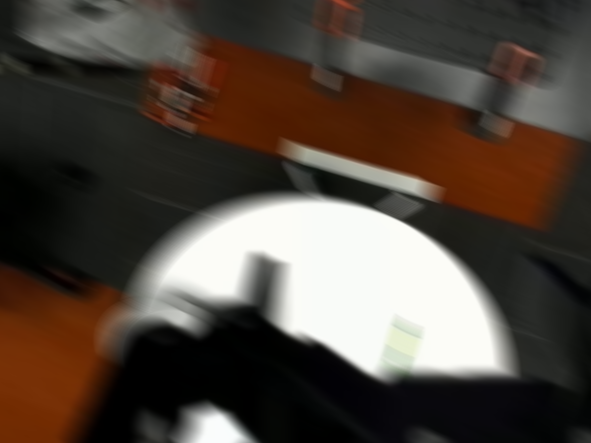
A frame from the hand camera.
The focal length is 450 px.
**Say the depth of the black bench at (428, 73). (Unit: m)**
0.569

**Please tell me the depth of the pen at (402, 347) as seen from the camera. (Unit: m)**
0.677

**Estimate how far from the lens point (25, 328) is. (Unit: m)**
1.628

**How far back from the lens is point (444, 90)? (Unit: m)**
0.571

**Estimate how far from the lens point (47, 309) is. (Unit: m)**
1.591

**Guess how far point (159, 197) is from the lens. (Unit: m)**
1.440

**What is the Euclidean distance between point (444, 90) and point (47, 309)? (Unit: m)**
1.531

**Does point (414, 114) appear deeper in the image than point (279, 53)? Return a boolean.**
true

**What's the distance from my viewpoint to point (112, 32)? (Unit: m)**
1.008

